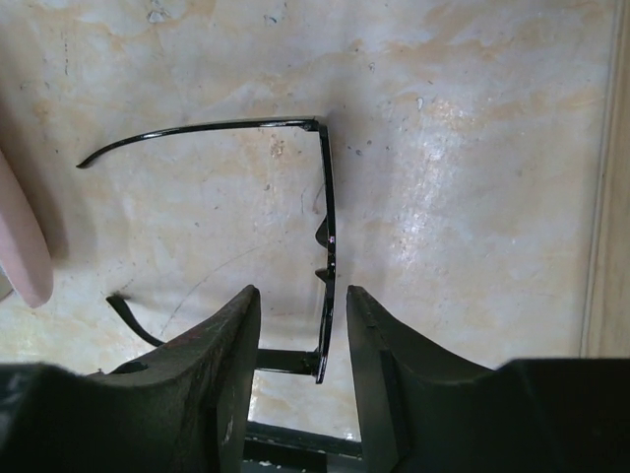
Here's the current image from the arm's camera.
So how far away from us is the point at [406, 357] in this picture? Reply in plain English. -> Estimated at 7.9 centimetres.
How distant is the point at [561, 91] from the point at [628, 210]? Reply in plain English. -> 6.5 centimetres or so.
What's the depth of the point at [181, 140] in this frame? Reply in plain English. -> It's roughly 21.4 centimetres from the lens.
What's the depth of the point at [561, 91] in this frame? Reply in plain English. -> The point at [561, 91] sits about 18.7 centimetres away.
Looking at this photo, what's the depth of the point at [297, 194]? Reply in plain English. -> I'd say 22.0 centimetres.
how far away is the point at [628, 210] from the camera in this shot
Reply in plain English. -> About 18.1 centimetres from the camera.
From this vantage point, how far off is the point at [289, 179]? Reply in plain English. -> About 21.7 centimetres.
